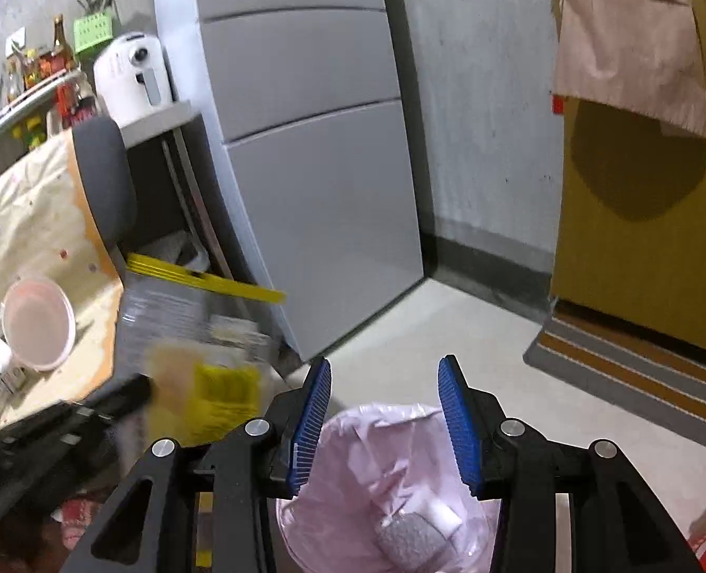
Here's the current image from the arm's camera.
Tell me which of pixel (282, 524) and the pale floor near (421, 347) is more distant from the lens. The pale floor near (421, 347), by depth.
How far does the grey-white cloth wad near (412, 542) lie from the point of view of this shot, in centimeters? I'd say 39.9 centimeters.
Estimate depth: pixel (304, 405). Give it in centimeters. Roughly 9.0 centimeters from the viewpoint.
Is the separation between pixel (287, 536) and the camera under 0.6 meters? yes
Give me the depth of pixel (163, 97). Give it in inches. The camera is 26.1 inches from pixel (163, 97).
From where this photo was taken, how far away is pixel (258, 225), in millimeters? It's 649 millimeters away.
